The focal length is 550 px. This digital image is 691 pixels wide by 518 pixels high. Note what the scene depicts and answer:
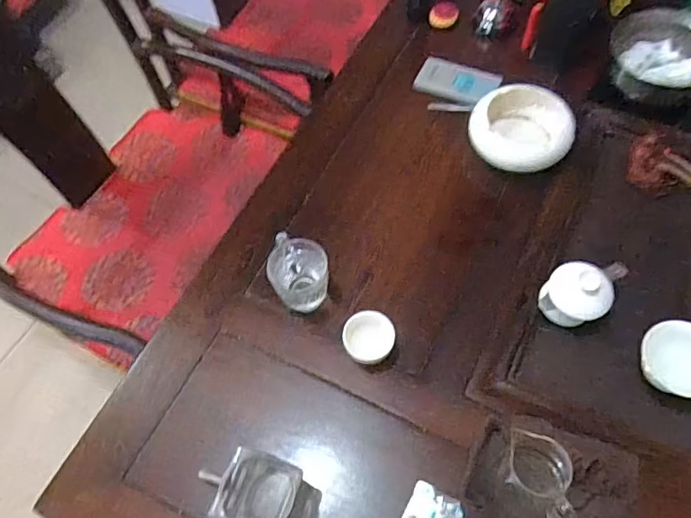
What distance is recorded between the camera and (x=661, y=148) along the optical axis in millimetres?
801

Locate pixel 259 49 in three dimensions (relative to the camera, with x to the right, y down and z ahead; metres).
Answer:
(-0.213, -0.518, 1.347)

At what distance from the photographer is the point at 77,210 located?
3.740ft

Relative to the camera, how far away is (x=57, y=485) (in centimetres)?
65.7

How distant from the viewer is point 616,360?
0.68m

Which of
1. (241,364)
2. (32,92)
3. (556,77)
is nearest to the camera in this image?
(241,364)

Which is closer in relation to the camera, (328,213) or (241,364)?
(241,364)

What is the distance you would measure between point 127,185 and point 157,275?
22.0 cm

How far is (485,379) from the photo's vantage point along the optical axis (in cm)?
68.8

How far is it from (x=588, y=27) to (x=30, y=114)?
991mm

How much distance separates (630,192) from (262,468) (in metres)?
0.64

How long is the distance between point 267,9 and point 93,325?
2.895ft

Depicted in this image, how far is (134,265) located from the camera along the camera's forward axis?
109.5 centimetres

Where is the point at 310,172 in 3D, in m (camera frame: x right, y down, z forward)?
(-0.054, -0.134, 0.846)

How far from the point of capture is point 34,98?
1019 mm

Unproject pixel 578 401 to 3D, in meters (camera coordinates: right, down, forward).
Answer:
(0.278, 0.170, 0.651)

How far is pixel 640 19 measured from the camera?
0.86 meters

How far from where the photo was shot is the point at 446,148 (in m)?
0.85

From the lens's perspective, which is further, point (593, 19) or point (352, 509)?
point (593, 19)

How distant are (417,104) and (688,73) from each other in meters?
0.41

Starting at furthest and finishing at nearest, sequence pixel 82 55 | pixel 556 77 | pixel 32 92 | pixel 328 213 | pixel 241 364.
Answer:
pixel 82 55 > pixel 32 92 > pixel 556 77 > pixel 328 213 > pixel 241 364

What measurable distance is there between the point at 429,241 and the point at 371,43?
1.309ft
